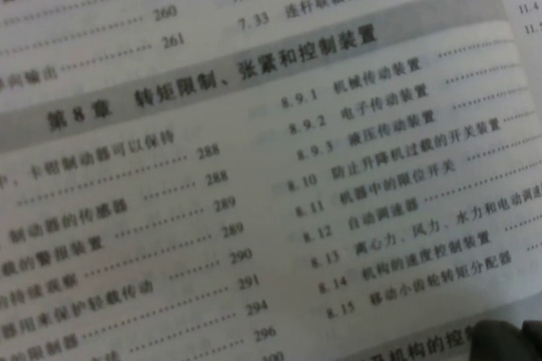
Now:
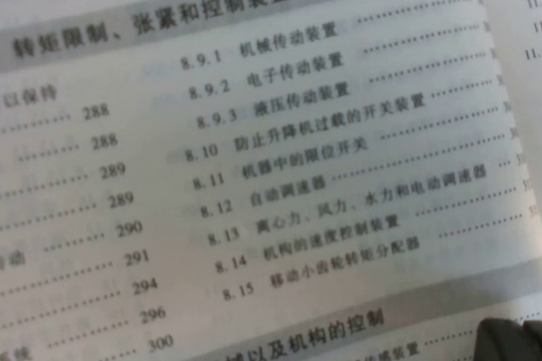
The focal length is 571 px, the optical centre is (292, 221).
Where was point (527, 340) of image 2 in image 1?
on the gripper
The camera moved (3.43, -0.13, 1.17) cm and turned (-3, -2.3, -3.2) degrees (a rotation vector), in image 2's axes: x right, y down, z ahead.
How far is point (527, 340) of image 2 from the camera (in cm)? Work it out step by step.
Same point in image 1: it moves with the camera, so can't triangulate
Depth ≈ 10.1 cm
